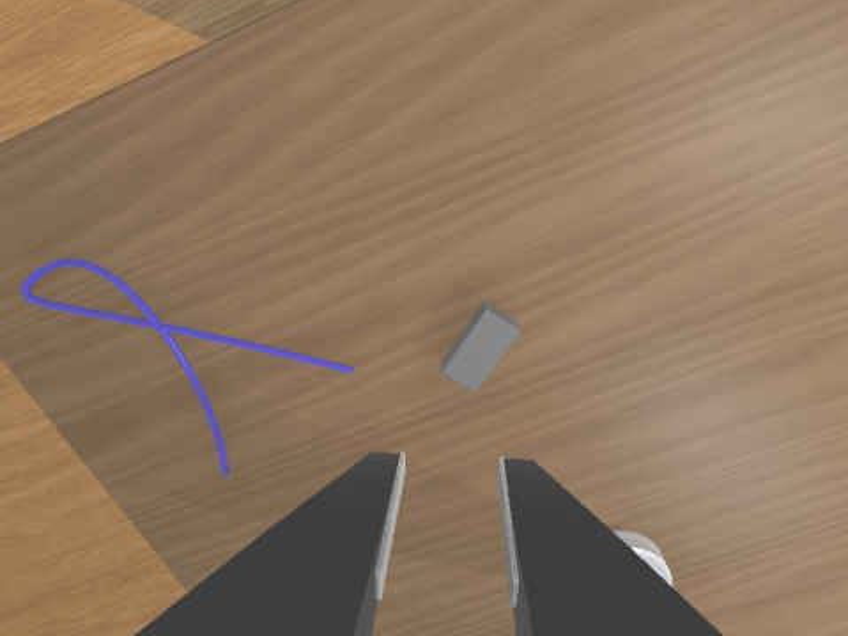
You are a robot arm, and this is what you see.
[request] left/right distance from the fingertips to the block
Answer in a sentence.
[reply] My estimate is 1.4 cm to the right.
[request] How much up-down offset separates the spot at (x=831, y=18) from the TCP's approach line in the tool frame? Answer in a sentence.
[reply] Go 13.9 cm up.
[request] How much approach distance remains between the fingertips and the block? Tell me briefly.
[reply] Around 20.5 cm to go.
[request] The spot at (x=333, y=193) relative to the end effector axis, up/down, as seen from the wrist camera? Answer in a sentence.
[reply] Nudge it 3.6 cm up.
